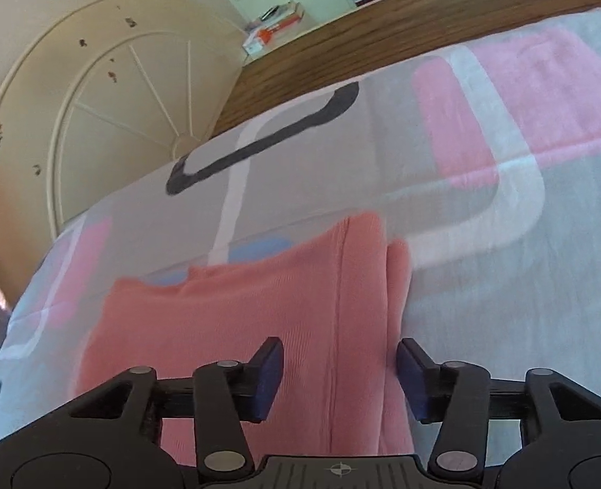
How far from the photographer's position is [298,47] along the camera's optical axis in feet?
5.47

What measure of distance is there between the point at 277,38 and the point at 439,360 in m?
2.10

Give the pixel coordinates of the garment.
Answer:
(246, 325)

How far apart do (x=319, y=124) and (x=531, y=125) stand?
0.645ft

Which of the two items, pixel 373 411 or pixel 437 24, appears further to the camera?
pixel 437 24

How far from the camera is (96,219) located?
0.56 metres

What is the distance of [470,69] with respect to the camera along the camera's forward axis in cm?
29.4

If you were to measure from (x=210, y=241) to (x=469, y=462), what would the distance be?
1.043ft

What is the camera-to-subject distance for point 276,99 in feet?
4.64

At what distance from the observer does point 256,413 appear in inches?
3.72

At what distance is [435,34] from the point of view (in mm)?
1118

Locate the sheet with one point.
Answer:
[580,256]

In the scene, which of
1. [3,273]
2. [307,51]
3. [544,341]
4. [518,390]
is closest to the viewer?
[518,390]

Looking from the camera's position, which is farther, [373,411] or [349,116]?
[349,116]

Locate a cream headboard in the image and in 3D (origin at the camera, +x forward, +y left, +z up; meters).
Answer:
(103, 108), at (1.092, 0.631, 0.426)

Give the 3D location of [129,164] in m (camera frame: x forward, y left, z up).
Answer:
(1.148, 0.542, 0.249)

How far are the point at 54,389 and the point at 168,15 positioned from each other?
5.353 ft

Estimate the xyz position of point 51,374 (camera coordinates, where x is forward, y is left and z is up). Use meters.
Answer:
(0.387, 0.303, -0.151)

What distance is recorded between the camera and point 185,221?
1.303ft

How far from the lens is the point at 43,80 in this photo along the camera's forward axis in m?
0.90
